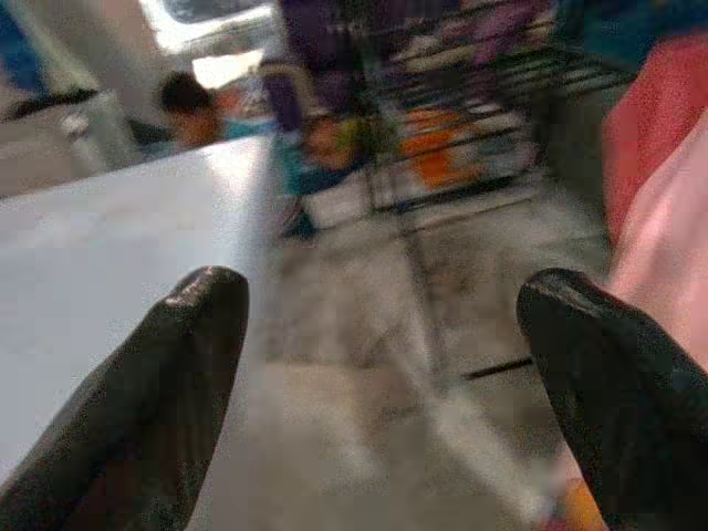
Please identify which of the spot at pixel (164, 308) and the spot at pixel (188, 247) is nearest the camera. Use a full sentence.
Answer: When the spot at pixel (164, 308) and the spot at pixel (188, 247) are compared by distance to the camera, the closer is the spot at pixel (164, 308).
For this image, determine the depth of the spot at pixel (295, 497). Use a full sentence.
Answer: Looking through the camera, the spot at pixel (295, 497) is about 84.9 cm away.
Depth estimate for the spot at pixel (206, 437), please. Use a full sentence.
Answer: The picture puts the spot at pixel (206, 437) at a depth of 7.6 cm.
Depth to the spot at pixel (614, 399), please. Use a full sentence.
Answer: The depth of the spot at pixel (614, 399) is 6.8 cm.
is the spot at pixel (361, 343) nearer to camera compared to the spot at pixel (367, 454)
Answer: no
How far apart are the spot at pixel (206, 437) and the spot at pixel (367, 454) in real space, point to point? Use a full sentence.
Answer: The vector from the spot at pixel (206, 437) to the spot at pixel (367, 454) has a length of 88.0 cm.
